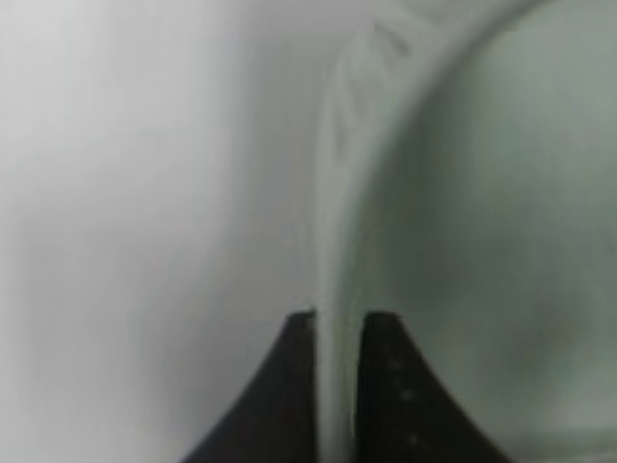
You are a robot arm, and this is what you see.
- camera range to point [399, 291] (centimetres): 16
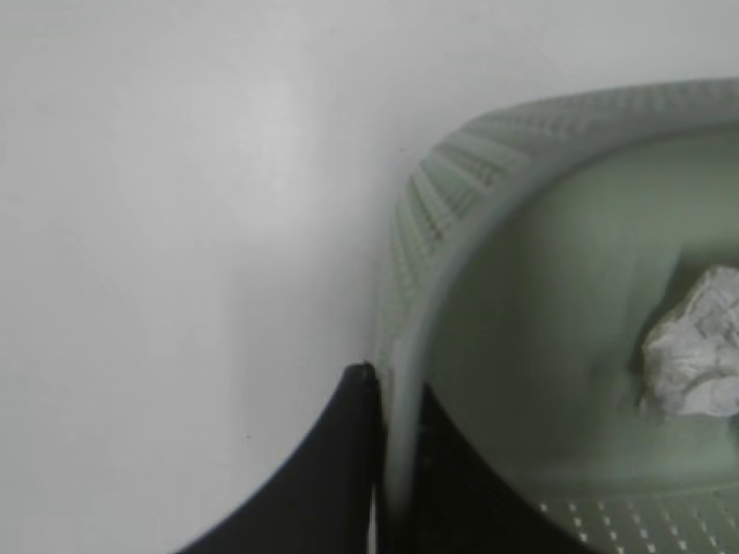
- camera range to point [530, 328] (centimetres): 18
